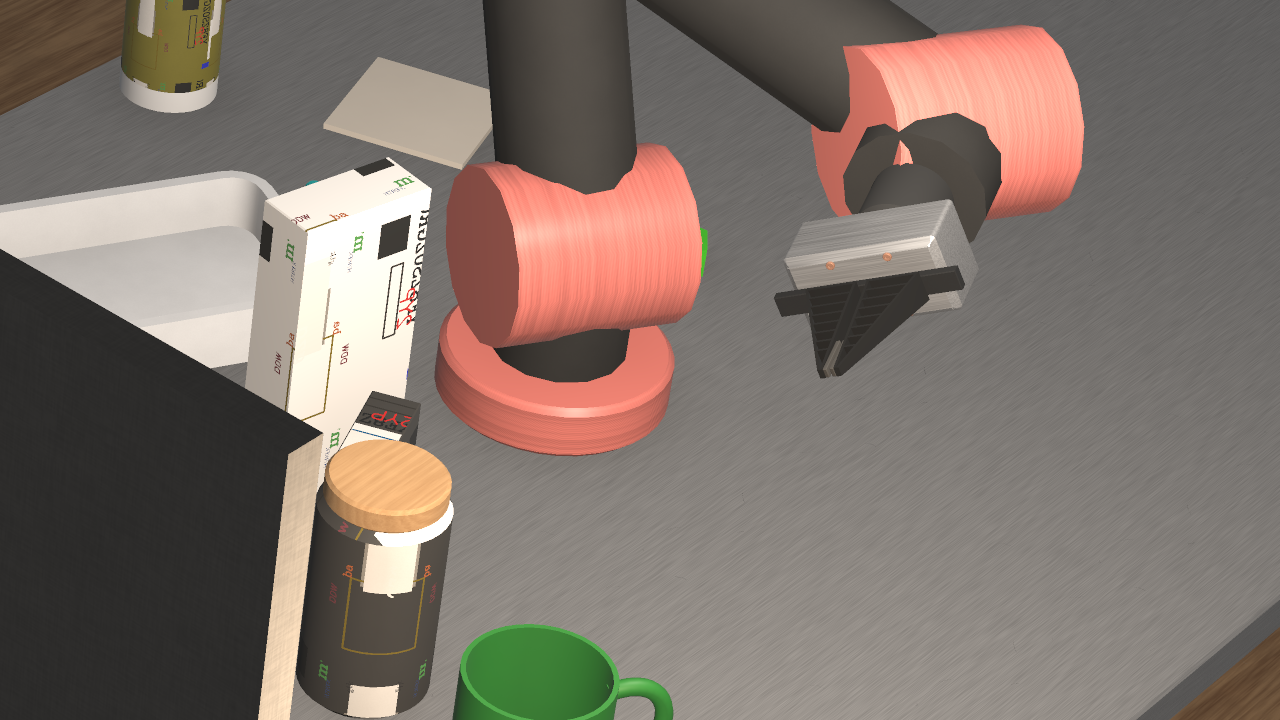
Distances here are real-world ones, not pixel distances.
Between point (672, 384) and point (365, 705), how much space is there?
0.40 metres

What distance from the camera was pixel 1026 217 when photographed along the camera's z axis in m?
3.07

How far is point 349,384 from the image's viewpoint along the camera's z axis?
105.61 inches

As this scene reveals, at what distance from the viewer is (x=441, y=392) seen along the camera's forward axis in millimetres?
2801

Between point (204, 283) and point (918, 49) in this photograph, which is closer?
point (918, 49)

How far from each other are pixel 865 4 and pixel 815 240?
169 mm

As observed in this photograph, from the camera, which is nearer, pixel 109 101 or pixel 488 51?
pixel 488 51

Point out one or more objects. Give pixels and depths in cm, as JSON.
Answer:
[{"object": "tile", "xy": [415, 113], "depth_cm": 306.4}, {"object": "box", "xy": [338, 296], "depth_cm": 263.5}]

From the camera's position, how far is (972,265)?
2.56 metres

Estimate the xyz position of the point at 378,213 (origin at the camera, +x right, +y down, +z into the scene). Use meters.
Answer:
(-0.146, -0.082, 2.622)

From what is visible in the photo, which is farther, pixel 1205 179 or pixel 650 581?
pixel 1205 179

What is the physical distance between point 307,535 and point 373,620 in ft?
2.46

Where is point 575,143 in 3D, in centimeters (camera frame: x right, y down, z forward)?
(-3.7, -12.5, 272.2)

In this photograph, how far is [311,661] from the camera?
2537 mm

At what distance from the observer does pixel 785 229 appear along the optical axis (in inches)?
118.74

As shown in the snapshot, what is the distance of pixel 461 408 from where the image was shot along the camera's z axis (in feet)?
9.13

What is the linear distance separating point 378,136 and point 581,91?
13.55 inches

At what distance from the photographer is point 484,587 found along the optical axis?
2.66 m
